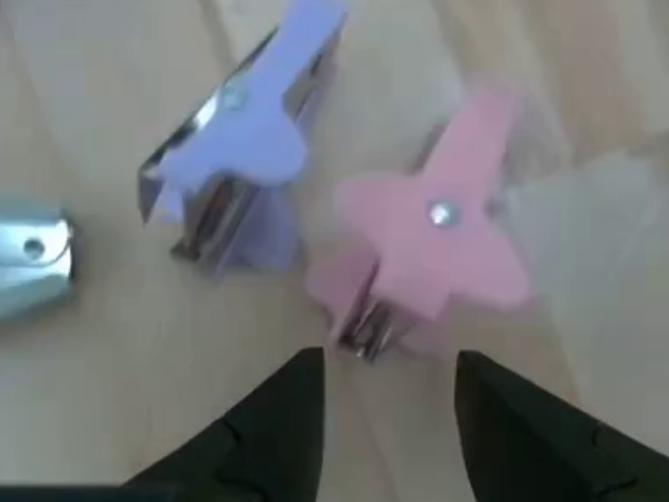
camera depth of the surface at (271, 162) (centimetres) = 8.3
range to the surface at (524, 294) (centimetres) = 8.4
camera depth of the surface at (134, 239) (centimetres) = 12.3
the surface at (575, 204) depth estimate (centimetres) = 12.2
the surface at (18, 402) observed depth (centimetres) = 12.1
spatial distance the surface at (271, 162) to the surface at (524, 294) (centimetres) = 4.2
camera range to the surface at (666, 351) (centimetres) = 12.0
